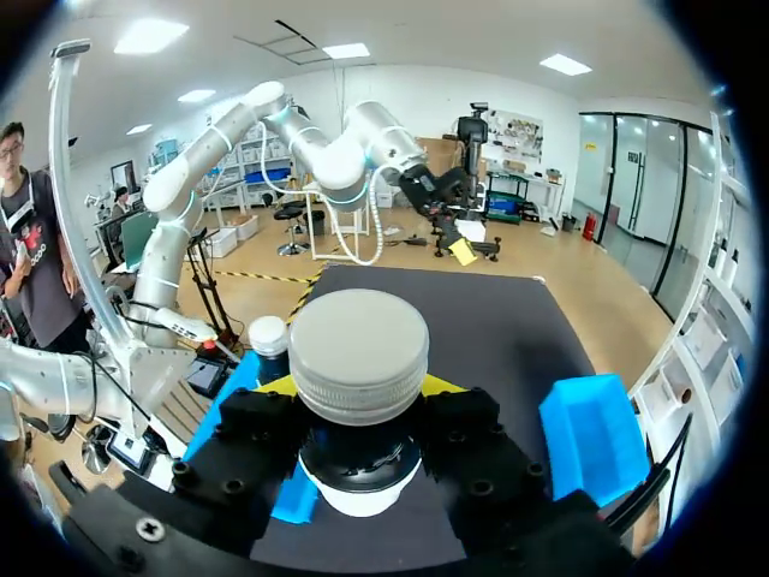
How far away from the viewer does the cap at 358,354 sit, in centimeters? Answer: 6.9cm.
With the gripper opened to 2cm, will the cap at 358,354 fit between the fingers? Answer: No.
